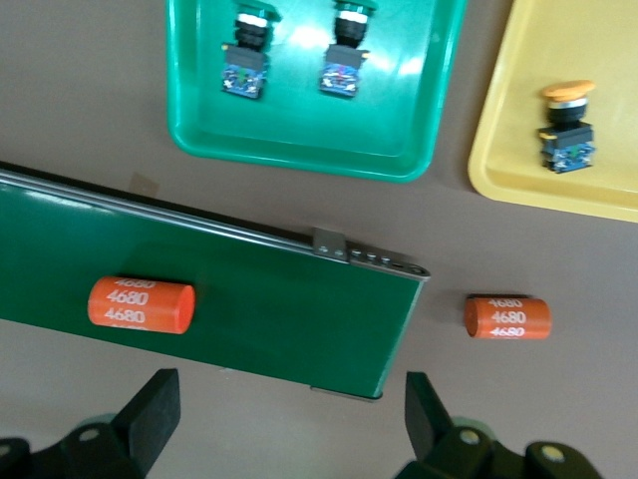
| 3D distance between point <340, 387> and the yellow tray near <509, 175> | 28.5 centimeters. |
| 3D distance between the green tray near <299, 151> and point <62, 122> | 24.2 centimeters. |
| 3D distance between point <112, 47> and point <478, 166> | 36.5 centimeters. |
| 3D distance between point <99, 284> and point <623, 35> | 52.9 centimeters. |
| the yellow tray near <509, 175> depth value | 39.3 centimeters. |
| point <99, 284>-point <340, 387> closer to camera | Point <99, 284>. |
